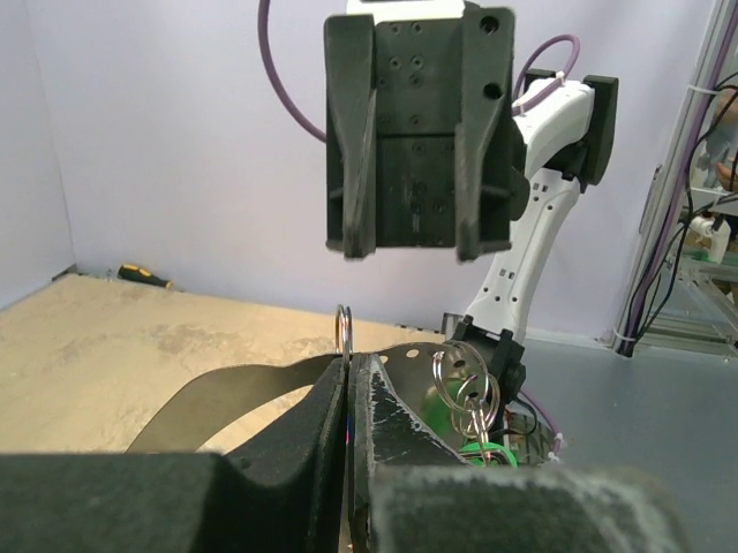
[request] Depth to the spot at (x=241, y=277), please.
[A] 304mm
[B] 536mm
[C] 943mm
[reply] C
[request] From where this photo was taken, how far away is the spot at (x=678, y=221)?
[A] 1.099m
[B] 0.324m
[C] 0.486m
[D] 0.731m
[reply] D
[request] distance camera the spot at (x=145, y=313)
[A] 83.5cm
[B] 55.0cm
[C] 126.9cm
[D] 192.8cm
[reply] A
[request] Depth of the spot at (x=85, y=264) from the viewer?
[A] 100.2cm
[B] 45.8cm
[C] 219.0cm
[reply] A
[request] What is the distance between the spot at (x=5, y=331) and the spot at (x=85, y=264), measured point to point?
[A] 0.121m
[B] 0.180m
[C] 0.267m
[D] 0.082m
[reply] C
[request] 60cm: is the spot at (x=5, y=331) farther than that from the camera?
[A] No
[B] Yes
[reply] B
